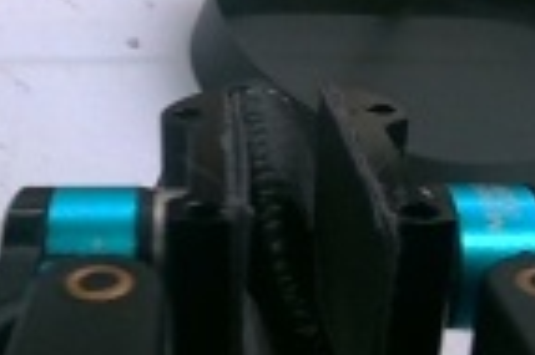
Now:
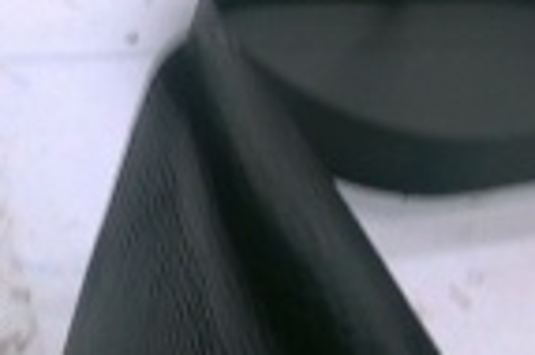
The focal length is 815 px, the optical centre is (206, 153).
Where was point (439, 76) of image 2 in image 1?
[436, 94]
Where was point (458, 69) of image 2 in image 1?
[454, 87]
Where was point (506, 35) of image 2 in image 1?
[501, 53]
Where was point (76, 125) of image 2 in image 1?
[78, 133]
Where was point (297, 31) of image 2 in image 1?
[298, 42]
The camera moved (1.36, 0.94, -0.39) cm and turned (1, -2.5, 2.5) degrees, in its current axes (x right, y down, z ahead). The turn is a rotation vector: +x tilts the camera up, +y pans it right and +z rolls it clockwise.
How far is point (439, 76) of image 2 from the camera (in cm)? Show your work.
Match in image 1: (436, 94)
Lens distortion: small
Corrected for the turn = (436, 94) rotated by (-1, 2.5, -2.5) degrees = (472, 97)
Shift in x = 472 − 439 = 33 px
Pixels from centre = 472 − 206 = 266 px
Depth = (focal length × move right − pixels from centre × move ahead) ÷ shift = (815 × 1.36 − 266 × (-0.39)) ÷ 33 = (1108.4 − (-103.74)) ÷ 33 = 1212.14 ÷ 33 = 36.7 cm
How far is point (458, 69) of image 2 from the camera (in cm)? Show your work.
Match in image 1: (454, 87)
Lens distortion: small
Corrected for the turn = (454, 87) rotated by (-1, 2.5, -2.5) degrees = (490, 89)
Shift in x = 490 − 458 = 32 px
Pixels from centre = 490 − 206 = 284 px
Depth = (focal length × move right − pixels from centre × move ahead) ÷ shift = (815 × 1.36 − 284 × (-0.39)) ÷ 32 = (1108.4 − (-110.76)) ÷ 32 = 1219.16 ÷ 32 = 38.1 cm
